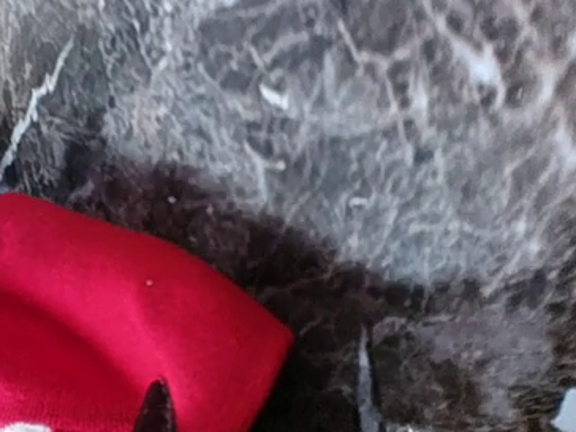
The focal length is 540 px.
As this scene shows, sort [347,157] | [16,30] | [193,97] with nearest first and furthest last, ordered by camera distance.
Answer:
[347,157] < [193,97] < [16,30]

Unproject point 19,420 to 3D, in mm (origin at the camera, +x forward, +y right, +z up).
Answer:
(85, -47, -38)

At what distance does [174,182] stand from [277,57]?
0.117ft

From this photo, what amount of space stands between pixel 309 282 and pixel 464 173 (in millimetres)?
30

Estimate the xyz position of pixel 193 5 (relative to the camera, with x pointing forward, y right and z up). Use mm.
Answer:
(84, -15, 35)

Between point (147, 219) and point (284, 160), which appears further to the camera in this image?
point (147, 219)

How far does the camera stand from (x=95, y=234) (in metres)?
0.09

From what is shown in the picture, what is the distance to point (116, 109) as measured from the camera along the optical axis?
109mm

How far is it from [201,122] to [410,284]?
0.04 m

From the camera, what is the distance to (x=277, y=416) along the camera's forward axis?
0.09 meters

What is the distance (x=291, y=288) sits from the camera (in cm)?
8.3

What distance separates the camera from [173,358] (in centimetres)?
7.3

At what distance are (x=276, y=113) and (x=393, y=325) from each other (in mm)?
34

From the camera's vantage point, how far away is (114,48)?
105 millimetres

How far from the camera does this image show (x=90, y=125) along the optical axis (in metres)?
0.12

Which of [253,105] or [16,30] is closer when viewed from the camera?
[253,105]

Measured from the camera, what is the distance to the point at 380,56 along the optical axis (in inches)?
2.46

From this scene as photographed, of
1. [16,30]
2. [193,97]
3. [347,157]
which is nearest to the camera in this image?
[347,157]

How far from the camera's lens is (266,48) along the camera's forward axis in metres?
0.07

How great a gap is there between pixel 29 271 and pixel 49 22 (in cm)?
7.0

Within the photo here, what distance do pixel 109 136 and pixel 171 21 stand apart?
1.39 inches

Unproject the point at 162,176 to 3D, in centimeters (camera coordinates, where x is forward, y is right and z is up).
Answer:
(10.1, -2.4, 0.8)
